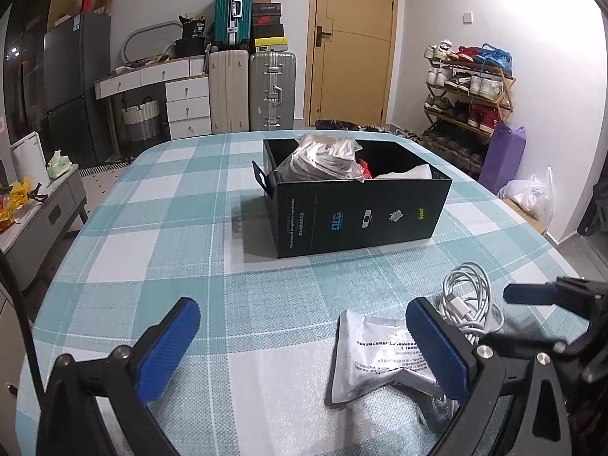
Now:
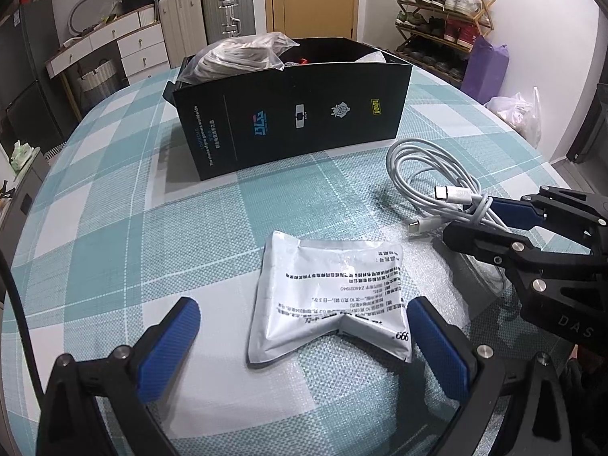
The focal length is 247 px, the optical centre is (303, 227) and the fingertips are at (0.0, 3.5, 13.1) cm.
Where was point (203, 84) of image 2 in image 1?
[302, 183]
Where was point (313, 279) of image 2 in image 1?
[376, 346]
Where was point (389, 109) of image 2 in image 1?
[430, 215]
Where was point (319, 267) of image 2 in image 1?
[381, 338]
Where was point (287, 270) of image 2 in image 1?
[357, 339]
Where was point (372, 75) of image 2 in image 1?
[423, 189]
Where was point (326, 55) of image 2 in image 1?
[379, 156]
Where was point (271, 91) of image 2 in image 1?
[351, 197]
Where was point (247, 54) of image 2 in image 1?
[336, 163]
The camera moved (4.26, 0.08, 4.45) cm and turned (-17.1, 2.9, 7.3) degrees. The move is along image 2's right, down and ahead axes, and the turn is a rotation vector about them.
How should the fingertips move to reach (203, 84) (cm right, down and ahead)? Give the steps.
Same point in image 1: (302, 183)
Lens distortion: too large to triangulate
Depth ≈ 11.9 cm
Right of the camera ≈ -5.9 cm
Down from the camera ≈ -8.4 cm
From the fingertips = (right, down, depth) - fingertips = (-5.9, -8.4, 11.9) - (0.0, 3.5, 13.1) = (-5.9, -11.9, -1.2) cm
If I closed now, would that point be between the fingertips? no
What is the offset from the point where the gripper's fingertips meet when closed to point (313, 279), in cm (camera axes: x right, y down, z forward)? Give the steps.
Same point in image 1: (376, 346)
Lens distortion: too large to triangulate
Depth ≈ 11.9 cm
Right of the camera = (x - centre x) · depth / focal length = (313 - 303) · 11.9 / 247 = 0.5 cm
Down from the camera = (y - centre y) · depth / focal length = (279 - 227) · 11.9 / 247 = 2.5 cm
From the fingertips = (right, down, depth) - fingertips = (0.5, 2.5, 11.9) - (0.0, 3.5, 13.1) = (0.5, -1.0, -1.2) cm
If I closed now, would that point be between the fingertips? maybe
